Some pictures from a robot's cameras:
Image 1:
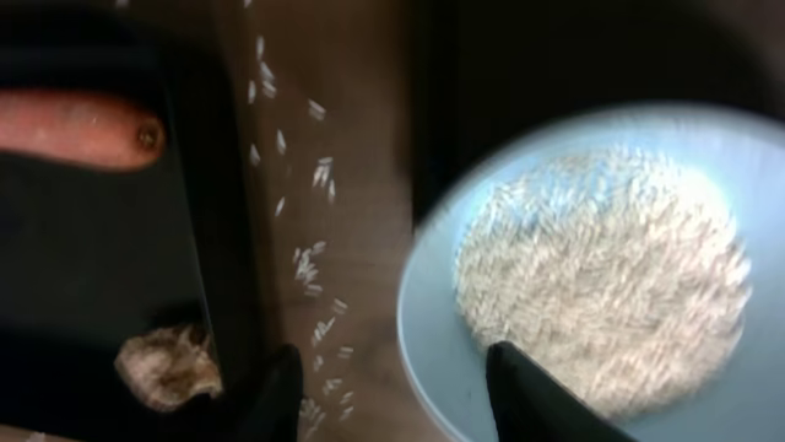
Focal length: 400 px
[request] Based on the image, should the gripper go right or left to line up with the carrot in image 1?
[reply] left
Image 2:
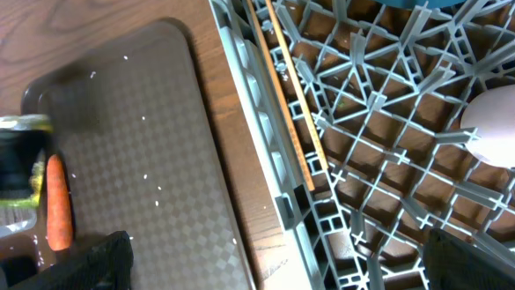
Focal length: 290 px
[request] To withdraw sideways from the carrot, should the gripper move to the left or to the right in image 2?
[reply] right
